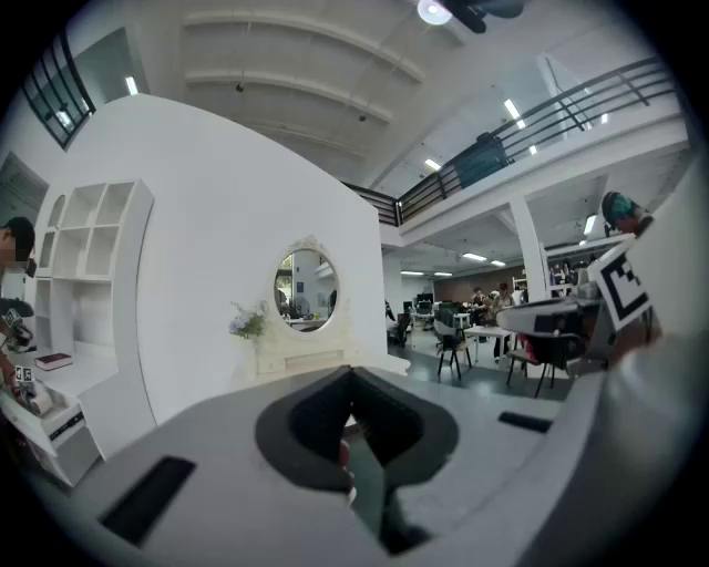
| the spot at pixel (x=384, y=171) depth from viewpoint | 13.3 feet |
| distance camera to the spot at pixel (x=312, y=136) | 11.9 feet |
| sensor-to-spot at pixel (x=283, y=194) distance | 3.4 feet |
| the spot at pixel (x=423, y=372) observed depth | 7.2 feet |
